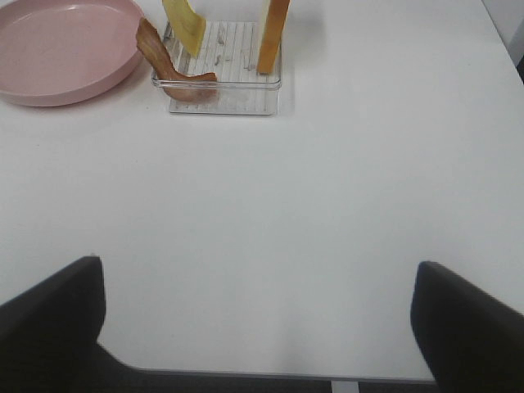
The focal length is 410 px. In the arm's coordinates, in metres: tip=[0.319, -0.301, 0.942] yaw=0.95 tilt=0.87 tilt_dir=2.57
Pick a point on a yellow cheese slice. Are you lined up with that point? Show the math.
Yellow cheese slice: pixel (188, 24)
Spot straight below the gripper: (271, 361)
Offset right in the image ≈ -0.093 m
Offset up in the image ≈ 0.377 m
Image right, in the arm's axes = (cos(yaw), sin(yaw)) = (cos(0.95), sin(0.95)) = (0.582, 0.813)
Image up, in the arm's axes = (-sin(yaw), cos(yaw)) = (-0.813, 0.582)
Move = offset right * image right + offset up * image up = -0.093 * (0.582, 0.813) + 0.377 * (-0.813, 0.582) = (-0.361, 0.144) m
Goal = tip + move = (0.319, -0.301) + (-0.361, 0.144) = (-0.042, -0.157) m
Length of the move = sqrt((-0.361)^2 + 0.144^2) = 0.389 m
Lined up (within 0.02 m)? 0.389 >= 0.02, so no
